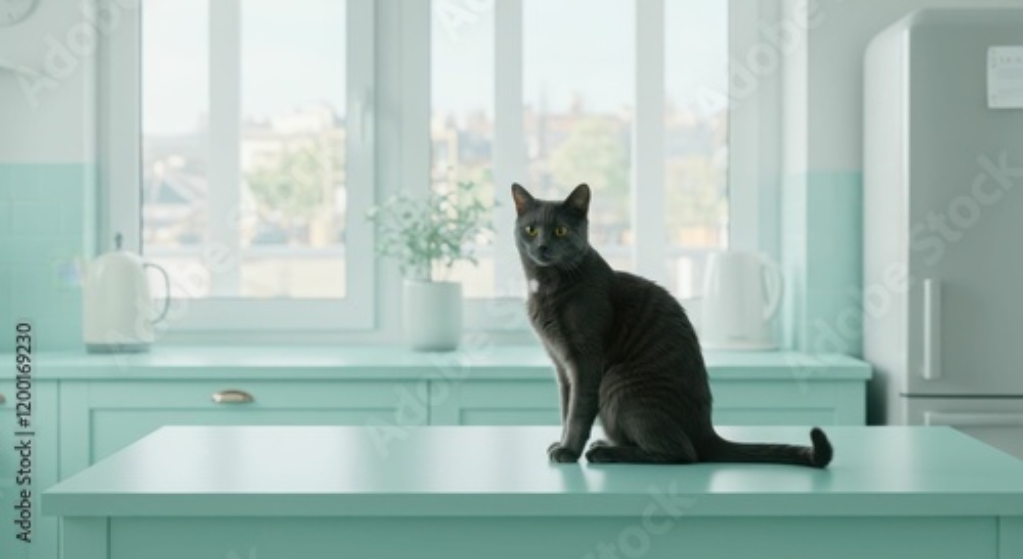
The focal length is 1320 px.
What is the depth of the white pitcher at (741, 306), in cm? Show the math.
Edges: (741, 251), (741, 349)
Actual span: about 26.1 cm
Span in pixels = 349 - 251 = 98 px
Distance = focal length * actual span / span in pixels = 1320 * 26.1 / 98 = 351.6 cm
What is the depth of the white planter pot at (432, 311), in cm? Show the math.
Edges: (432, 280), (432, 351)
Actual span: about 18.3 cm
Span in pixels = 351 - 280 = 71 px
Distance = focal length * actual span / span in pixels = 1320 * 18.3 / 71 = 340.2 cm
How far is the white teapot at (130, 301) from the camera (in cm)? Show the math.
Edges: (117, 232), (117, 352)
Actual span: about 31.1 cm
Span in pixels = 352 - 232 = 120 px
Distance = focal length * actual span / span in pixels = 1320 * 31.1 / 120 = 342.1 cm
